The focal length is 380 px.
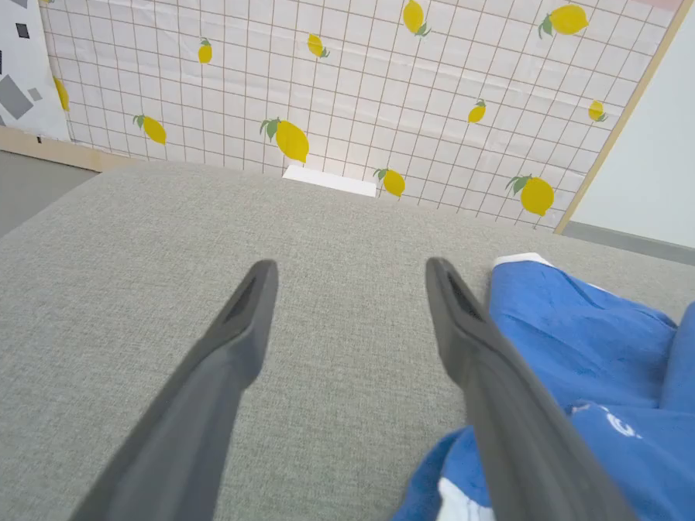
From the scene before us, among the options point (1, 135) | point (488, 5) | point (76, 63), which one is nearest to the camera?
point (488, 5)

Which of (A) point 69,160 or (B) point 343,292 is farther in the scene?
(A) point 69,160

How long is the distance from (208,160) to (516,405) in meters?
0.983

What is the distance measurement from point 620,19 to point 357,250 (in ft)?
2.472

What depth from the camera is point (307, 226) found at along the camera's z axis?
1.112ft

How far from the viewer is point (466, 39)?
72.3 cm

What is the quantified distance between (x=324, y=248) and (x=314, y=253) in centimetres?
1.2

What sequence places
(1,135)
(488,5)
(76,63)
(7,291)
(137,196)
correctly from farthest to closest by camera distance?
1. (1,135)
2. (76,63)
3. (488,5)
4. (137,196)
5. (7,291)

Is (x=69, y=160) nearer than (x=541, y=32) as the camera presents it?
No

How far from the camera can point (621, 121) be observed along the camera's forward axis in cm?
78.2

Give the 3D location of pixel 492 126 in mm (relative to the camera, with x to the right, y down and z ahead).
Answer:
(313, -291, 817)

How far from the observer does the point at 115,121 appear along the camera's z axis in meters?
0.899

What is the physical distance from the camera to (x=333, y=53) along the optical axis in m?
0.761

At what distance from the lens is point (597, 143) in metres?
0.815

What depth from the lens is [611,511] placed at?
0.056 meters

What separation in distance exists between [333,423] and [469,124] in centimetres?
77.9

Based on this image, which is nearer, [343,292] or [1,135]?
[343,292]

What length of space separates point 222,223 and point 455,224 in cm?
23.0

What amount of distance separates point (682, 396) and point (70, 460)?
0.316 m

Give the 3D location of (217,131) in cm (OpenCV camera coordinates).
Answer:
(-31.2, -31.0, 88.7)

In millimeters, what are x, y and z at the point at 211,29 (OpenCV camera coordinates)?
(-281, -481, 751)

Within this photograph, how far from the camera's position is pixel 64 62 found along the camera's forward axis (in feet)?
2.684

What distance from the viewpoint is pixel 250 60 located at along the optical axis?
0.783 meters
